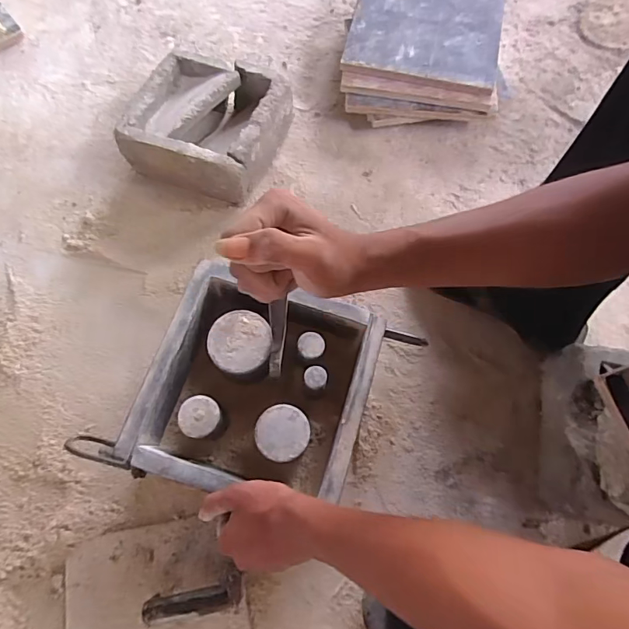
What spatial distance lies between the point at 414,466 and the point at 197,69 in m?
0.675

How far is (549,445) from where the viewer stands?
582mm

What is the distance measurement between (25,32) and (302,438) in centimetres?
84.7

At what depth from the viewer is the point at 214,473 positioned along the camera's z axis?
465 mm

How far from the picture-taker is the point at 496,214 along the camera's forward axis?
1.098 ft

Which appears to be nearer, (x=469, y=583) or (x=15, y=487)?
(x=469, y=583)

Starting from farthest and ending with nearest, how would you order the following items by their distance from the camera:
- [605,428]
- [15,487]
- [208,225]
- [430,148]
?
[430,148]
[208,225]
[15,487]
[605,428]

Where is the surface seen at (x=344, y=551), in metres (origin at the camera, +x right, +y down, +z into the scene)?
(0.023, 0.179, 0.346)

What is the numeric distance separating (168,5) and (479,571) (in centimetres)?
99.1

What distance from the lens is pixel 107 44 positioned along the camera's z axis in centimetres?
78.3

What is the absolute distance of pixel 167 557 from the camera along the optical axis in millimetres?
544

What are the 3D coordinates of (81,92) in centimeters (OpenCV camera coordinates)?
(-40.7, -38.9, 75.5)

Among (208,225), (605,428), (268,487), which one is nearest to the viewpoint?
(268,487)

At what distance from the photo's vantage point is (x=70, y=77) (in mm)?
757

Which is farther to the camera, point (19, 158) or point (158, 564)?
point (19, 158)

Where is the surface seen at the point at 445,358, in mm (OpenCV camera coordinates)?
(188, 61, 637)

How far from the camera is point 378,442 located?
1.947 ft

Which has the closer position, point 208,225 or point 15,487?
point 15,487

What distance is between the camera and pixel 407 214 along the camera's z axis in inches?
28.41

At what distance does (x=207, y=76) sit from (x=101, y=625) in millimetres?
754

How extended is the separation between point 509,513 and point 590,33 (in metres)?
0.900

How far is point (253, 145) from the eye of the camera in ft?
2.113

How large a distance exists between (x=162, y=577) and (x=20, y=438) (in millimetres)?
256
